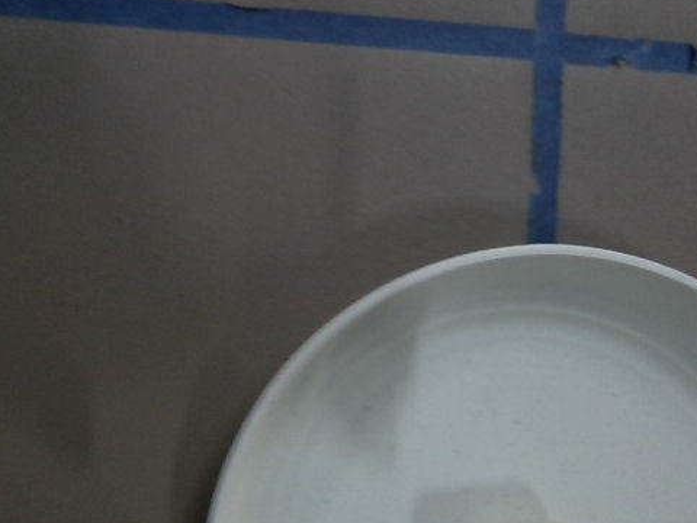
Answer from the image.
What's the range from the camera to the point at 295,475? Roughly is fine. 20 cm
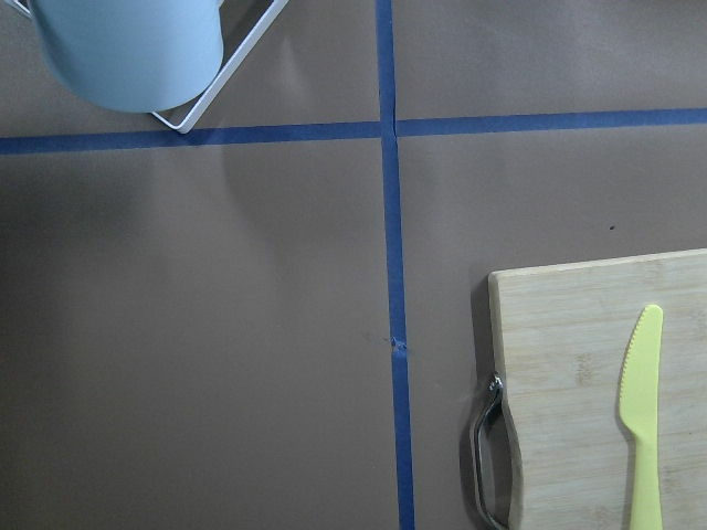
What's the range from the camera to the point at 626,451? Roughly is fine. 30 cm
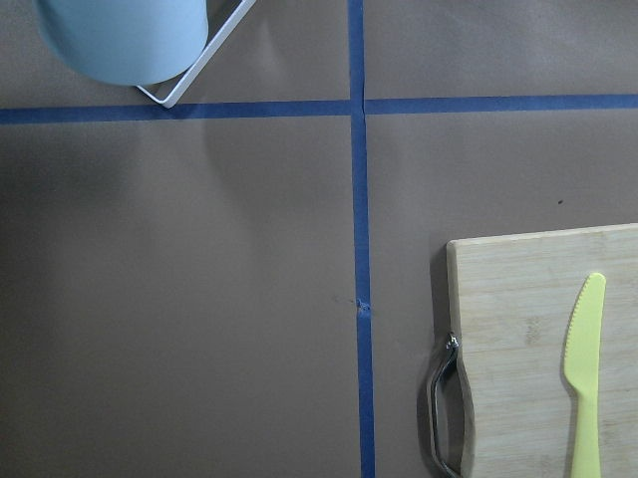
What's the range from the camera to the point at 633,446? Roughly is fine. 31 cm
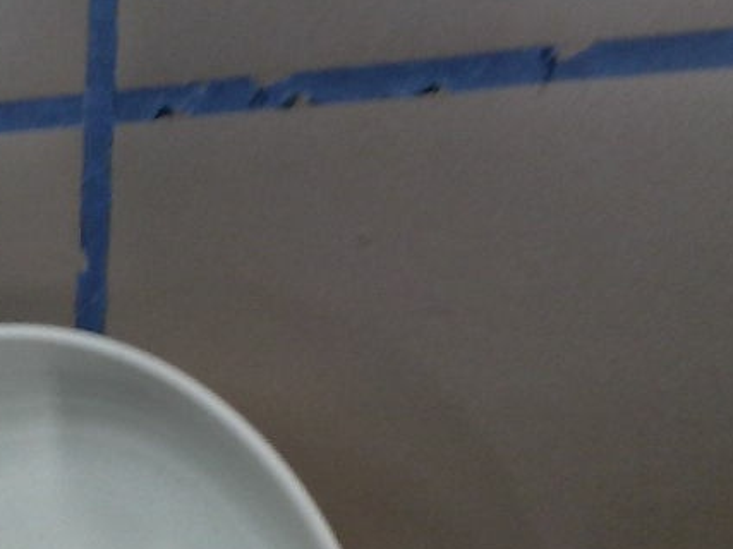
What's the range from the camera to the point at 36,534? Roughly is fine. 21 cm
